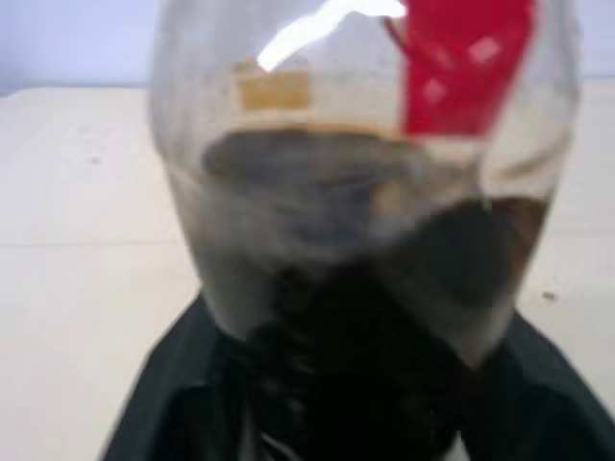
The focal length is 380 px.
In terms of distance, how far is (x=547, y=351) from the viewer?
7.3cm

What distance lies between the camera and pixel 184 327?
0.071m
